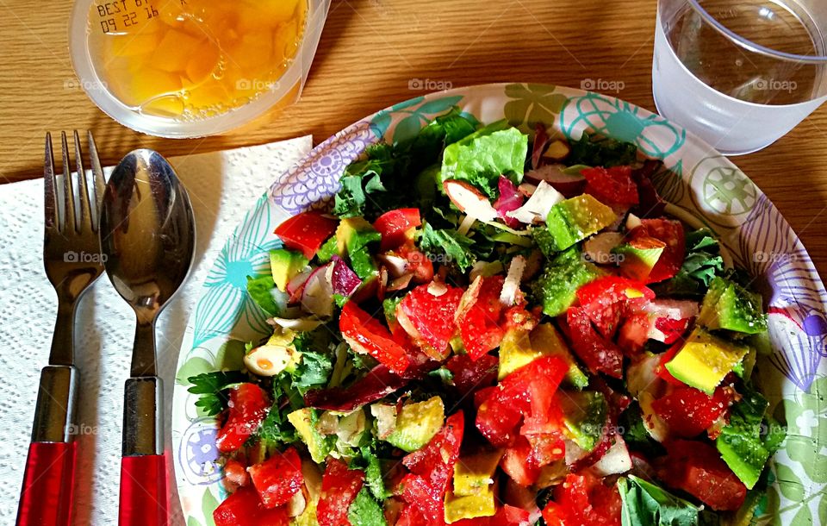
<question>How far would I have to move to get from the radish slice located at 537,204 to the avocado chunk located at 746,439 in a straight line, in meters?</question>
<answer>Approx. 0.115 meters</answer>
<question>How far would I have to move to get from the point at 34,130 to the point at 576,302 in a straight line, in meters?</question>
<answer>Approx. 0.277 meters</answer>
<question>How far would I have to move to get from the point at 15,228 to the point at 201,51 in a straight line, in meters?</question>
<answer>Approx. 0.120 meters</answer>
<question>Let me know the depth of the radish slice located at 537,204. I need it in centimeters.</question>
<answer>Approx. 34.8 centimeters</answer>
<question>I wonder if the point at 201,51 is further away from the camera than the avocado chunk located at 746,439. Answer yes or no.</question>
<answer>Yes</answer>
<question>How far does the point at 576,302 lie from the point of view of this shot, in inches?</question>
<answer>Approx. 13.4 inches</answer>
